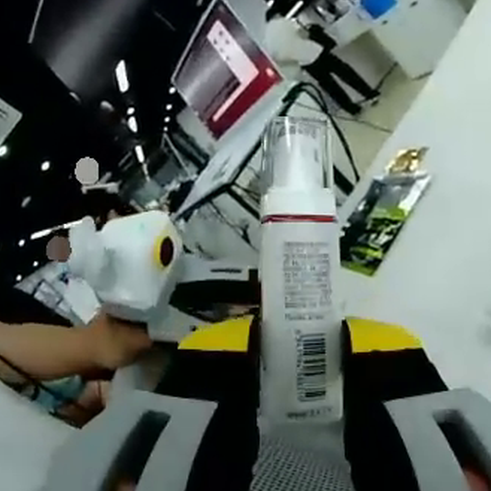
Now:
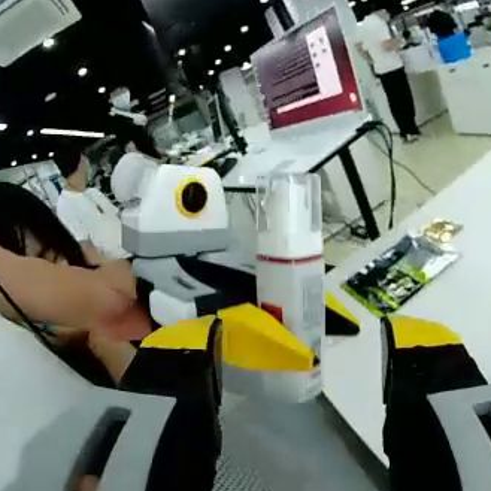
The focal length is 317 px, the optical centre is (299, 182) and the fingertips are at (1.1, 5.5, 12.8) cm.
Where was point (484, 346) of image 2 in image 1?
[490, 258]
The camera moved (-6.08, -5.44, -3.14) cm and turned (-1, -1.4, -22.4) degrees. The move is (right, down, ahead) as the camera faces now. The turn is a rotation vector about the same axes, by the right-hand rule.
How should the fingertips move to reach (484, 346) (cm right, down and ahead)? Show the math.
In image 1: (490, 258)
Lens distortion: too large to triangulate
Depth by eye: about 25.7 cm
Right of the camera: about 19.3 cm
Down from the camera: about 17.2 cm
Offset = (right, down, depth) - fingertips = (19.3, 17.2, 25.7) - (1.1, 5.5, 12.8) = (18.2, 11.7, 12.9) cm
Would the fingertips close on that exact spot? no
